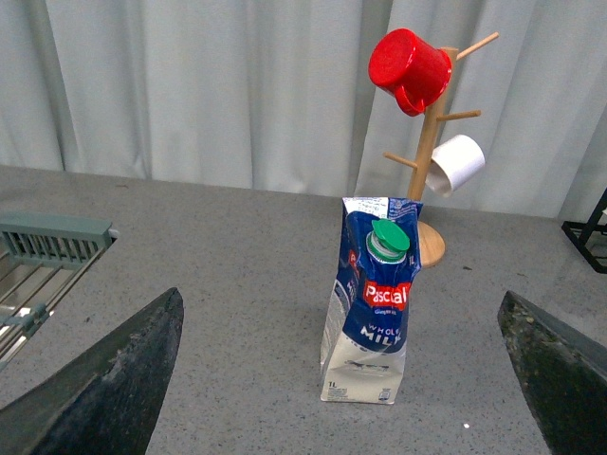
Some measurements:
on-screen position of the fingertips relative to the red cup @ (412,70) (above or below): Below.
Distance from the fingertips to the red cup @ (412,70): 37.7 cm.
